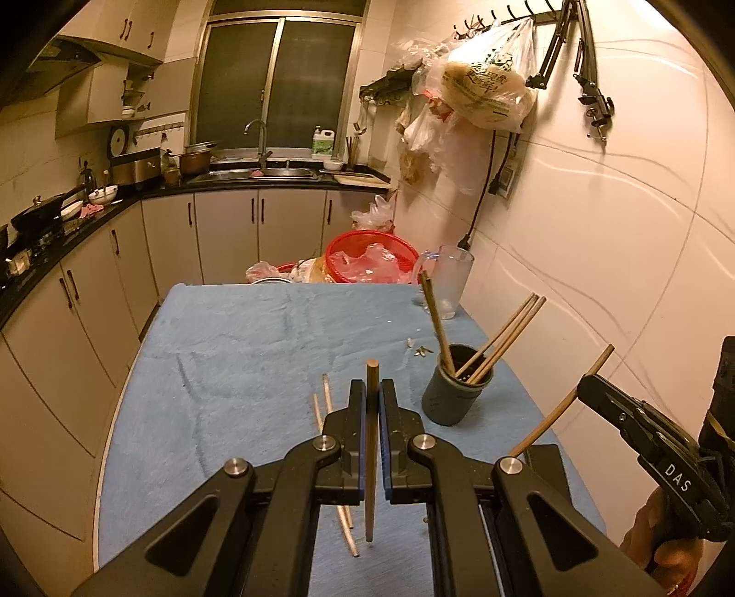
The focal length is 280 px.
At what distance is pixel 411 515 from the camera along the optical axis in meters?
0.274

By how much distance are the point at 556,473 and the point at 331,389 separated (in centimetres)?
39.1

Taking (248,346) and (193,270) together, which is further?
(193,270)

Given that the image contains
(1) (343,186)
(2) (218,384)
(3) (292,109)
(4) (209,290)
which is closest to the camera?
(2) (218,384)

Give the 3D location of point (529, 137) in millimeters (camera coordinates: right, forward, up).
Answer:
(401, 505, 437)

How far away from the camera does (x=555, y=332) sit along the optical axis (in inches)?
20.18

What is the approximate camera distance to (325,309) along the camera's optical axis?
58.1cm

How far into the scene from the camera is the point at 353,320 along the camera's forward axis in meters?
0.568

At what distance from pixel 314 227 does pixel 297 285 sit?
0.983 metres

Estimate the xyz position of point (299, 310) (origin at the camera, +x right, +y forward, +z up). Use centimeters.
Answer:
(-13.8, 56.3, 0.9)

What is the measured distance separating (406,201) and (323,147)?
3.073 ft

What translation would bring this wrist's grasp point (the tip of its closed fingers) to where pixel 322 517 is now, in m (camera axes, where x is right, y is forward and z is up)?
(-0.051, 0.127, -0.195)

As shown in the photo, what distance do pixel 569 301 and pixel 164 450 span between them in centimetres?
74.4

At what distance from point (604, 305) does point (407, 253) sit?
72.8 cm

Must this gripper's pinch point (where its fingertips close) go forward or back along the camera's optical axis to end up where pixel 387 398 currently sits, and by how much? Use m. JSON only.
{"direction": "back", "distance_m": 0.023}

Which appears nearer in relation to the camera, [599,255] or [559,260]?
[599,255]

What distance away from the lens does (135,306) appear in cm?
118.4

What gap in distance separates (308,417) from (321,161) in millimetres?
1838

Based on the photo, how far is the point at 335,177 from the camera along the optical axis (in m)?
1.426

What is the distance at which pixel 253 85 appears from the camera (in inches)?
53.49

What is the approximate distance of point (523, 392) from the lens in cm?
46.8

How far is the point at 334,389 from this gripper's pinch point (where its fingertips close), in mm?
303

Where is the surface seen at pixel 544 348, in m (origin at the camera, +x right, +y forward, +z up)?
(0.401, 0.543, -0.077)

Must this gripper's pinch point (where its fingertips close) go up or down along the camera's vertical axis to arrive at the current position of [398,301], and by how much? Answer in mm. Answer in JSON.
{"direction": "up", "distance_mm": 65}

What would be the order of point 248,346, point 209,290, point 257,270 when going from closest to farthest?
point 248,346, point 209,290, point 257,270

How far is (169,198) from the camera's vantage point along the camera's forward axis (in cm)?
116.3

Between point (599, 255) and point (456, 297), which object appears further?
point (456, 297)
